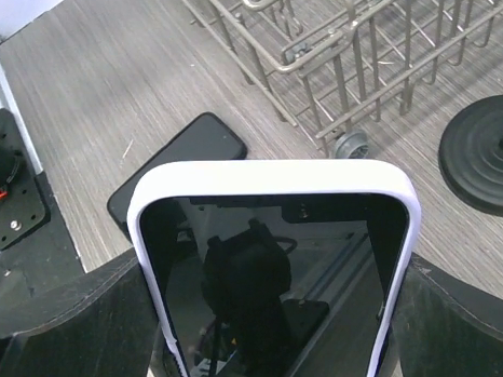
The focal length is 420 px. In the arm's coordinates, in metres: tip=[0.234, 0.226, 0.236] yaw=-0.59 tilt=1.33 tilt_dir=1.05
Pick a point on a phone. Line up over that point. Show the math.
Phone: at (274, 288)
Spot straight below the gripper: (275, 252)
Offset right in the picture ≈ 0.004 m
Offset up in the picture ≈ -0.017 m
Picture right, in the arm's axes = (cos(yaw), sin(yaw)) = (cos(-0.59), sin(-0.59)) = (0.831, -0.556)
Picture up, in the arm's axes = (-sin(yaw), cos(yaw)) = (0.556, 0.831)
Move = offset right × picture right + offset up × picture up = 0.004 × (0.831, -0.556) + (-0.017) × (0.556, 0.831) = (-0.006, -0.016) m
Goal = tip + move = (0.234, 0.226) + (-0.006, -0.016) = (0.228, 0.210) m
Distance to move = √((-0.006)² + (-0.016)²) = 0.017 m
Lined up already (within 0.02 m)? 0.017 < 0.02, so yes
